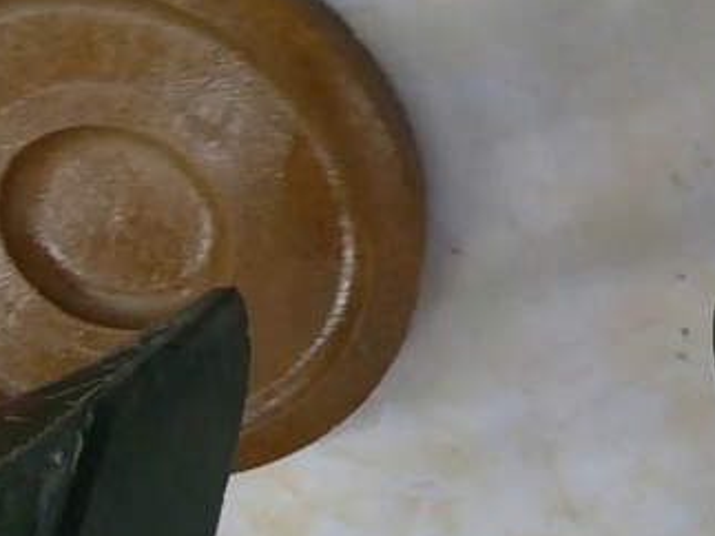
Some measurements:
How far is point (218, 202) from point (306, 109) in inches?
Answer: 1.0
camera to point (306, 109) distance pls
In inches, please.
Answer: 6.2
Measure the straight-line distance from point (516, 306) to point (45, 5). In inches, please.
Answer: 3.8
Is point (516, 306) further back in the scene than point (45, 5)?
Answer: Yes
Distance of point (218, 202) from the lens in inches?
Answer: 6.8
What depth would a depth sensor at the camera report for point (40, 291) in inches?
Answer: 7.3
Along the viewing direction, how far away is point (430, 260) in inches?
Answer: 7.2
